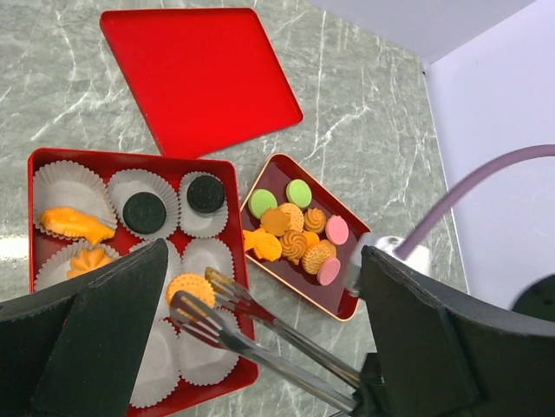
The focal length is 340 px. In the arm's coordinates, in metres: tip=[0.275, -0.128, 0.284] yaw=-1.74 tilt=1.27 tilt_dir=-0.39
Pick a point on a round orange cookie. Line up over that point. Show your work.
Round orange cookie: pixel (184, 287)
Where the gripper would land: (126, 290)
Error right in the picture: about 0.030 m
Error up in the picture: about -0.002 m
Picture right, in the arm's axes = (cos(yaw), sin(yaw)) = (cos(-1.74), sin(-1.74)) = (-0.168, -0.986)
Picture up, in the arm's axes = (-sin(yaw), cos(yaw)) = (0.986, -0.168)
Move = error right * picture right + error up * picture up = 0.030 * (-0.168, -0.986) + (-0.002) * (0.986, -0.168) = (-0.007, -0.029) m
Goal = tip + move = (0.275, -0.128) + (-0.007, -0.029) = (0.268, -0.157) m
Distance to move = sqrt((-0.007)^2 + (-0.029)^2) = 0.030 m
Already lined up (within 0.02 m)? 0.030 >= 0.02, so no
